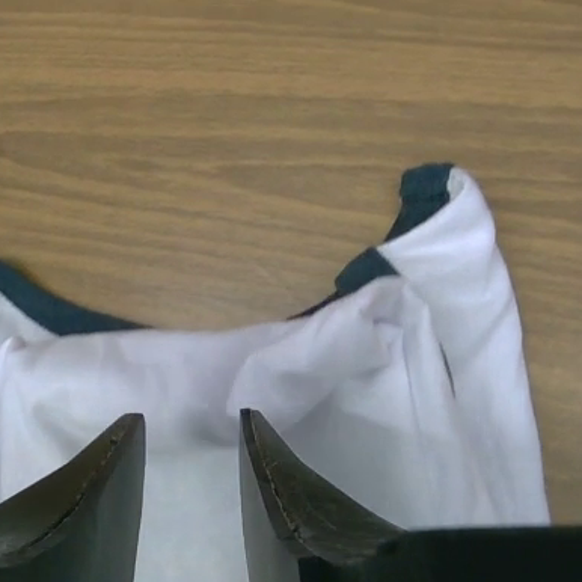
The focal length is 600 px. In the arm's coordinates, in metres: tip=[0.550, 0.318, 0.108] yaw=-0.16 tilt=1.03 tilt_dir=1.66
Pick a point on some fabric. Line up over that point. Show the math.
Fabric: at (394, 388)
Where the gripper would land: (232, 422)
Gap right in the picture ≈ 0.046 m
Gap up in the picture ≈ 0.009 m
Picture right, in the arm's axes = (cos(yaw), sin(yaw)) = (cos(-0.16), sin(-0.16)) = (0.987, -0.159)
Picture up, in the arm's axes = (-sin(yaw), cos(yaw)) = (0.159, 0.987)
Move = gap right * picture right + gap up * picture up = 0.046 * (0.987, -0.159) + 0.009 * (0.159, 0.987) = (0.047, 0.002) m
Target = tip + move = (0.550, 0.318) + (0.047, 0.002) = (0.597, 0.320) m
Distance to move = sqrt(0.047^2 + 0.002^2) = 0.047 m
Lined up to begin with (within 0.02 m)? 0.047 >= 0.02, so no
